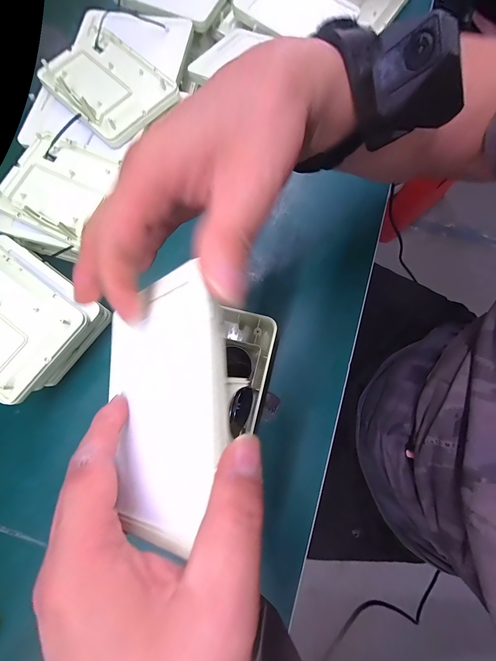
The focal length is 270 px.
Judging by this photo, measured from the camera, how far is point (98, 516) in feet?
0.362

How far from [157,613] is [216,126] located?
7.15 inches

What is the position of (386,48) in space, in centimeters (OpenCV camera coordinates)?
(5.8, -11.9, 11.4)

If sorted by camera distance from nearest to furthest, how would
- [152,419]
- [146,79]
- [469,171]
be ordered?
[152,419], [469,171], [146,79]

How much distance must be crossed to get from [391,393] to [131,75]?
1.527ft

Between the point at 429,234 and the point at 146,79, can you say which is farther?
the point at 429,234

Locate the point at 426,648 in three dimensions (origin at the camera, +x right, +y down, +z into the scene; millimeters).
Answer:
(563, 1004, 852)

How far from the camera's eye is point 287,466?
0.905ft

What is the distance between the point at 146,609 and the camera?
9.1cm

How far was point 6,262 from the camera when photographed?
252 millimetres

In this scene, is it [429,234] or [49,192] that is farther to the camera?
[429,234]

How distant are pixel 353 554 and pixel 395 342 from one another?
330 millimetres

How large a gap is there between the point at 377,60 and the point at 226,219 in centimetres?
9.6

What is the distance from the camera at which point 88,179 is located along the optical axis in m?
0.264

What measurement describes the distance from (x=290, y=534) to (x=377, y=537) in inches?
9.38

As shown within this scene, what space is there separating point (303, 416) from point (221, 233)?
22.9 centimetres

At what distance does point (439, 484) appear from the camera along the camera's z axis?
262 millimetres

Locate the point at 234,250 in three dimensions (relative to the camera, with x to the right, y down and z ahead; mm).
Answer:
(-6, -34, 115)

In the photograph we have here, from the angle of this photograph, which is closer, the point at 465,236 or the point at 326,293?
the point at 326,293

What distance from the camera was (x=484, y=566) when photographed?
0.646 feet

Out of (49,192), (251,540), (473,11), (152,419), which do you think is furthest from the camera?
(473,11)

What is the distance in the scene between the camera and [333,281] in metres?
0.314

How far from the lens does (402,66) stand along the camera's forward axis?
0.366ft
